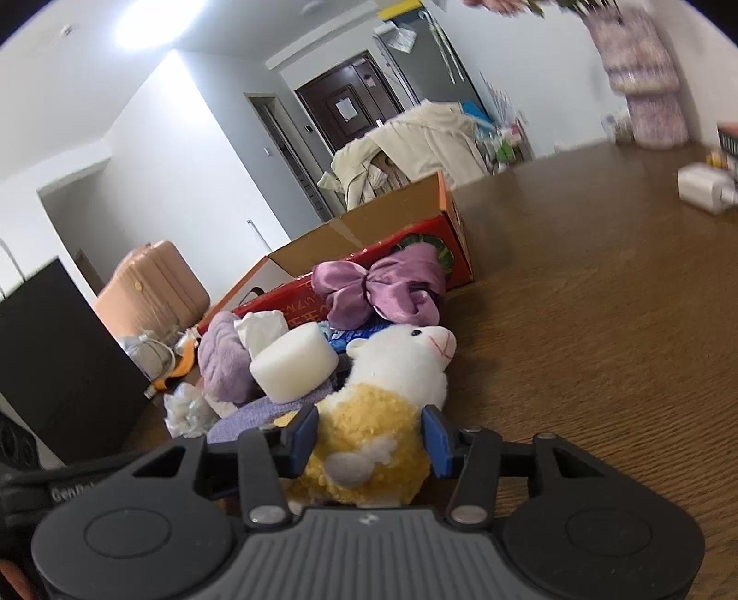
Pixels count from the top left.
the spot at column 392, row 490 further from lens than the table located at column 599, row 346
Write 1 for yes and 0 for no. 0
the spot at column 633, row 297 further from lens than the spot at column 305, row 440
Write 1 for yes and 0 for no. 1
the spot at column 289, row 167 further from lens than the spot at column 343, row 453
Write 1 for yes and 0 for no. 1
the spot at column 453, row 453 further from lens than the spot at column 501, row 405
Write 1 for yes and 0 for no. 0
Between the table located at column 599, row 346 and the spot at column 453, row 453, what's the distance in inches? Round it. 5
